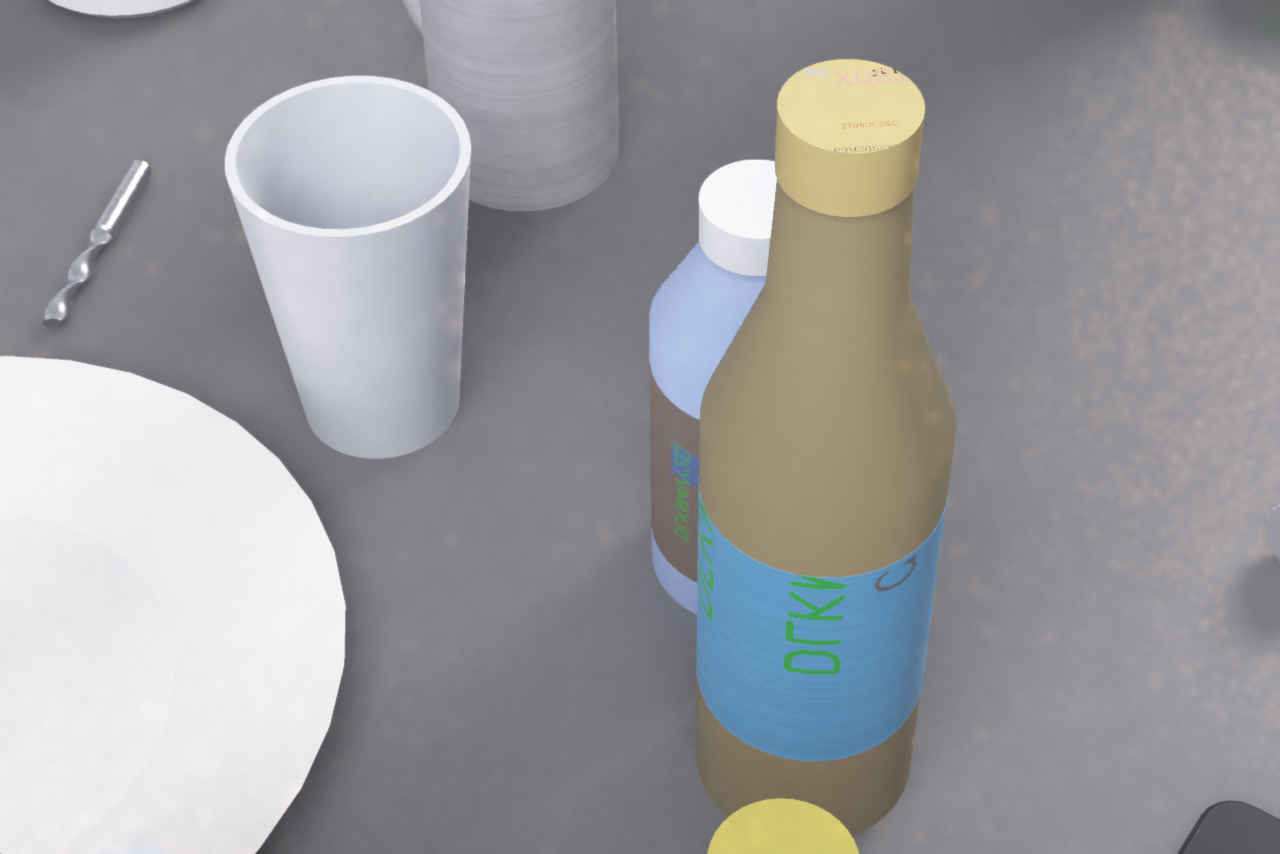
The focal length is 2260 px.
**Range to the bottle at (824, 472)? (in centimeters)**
50

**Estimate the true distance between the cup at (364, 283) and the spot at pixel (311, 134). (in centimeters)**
6

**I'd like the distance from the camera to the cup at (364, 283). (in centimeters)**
64

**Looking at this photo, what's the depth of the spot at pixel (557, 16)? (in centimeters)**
73

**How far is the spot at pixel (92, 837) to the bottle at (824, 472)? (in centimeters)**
24

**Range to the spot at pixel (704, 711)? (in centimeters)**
60

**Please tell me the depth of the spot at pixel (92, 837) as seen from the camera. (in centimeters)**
61

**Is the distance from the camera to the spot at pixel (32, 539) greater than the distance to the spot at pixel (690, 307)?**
Yes.

